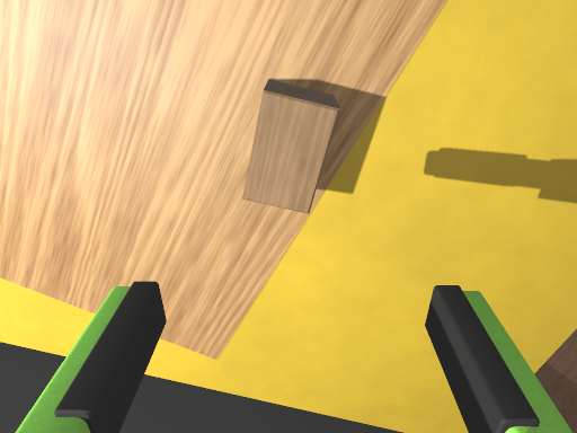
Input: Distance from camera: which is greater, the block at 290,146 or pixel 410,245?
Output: Pixel 410,245.
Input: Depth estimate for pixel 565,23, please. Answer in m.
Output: Approx. 0.212 m.
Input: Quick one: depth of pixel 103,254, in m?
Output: Approx. 0.296 m.
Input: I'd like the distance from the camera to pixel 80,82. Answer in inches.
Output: Approx. 9.2 in.
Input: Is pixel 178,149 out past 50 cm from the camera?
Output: No.
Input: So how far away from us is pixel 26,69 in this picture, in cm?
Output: Approx. 23.1 cm.
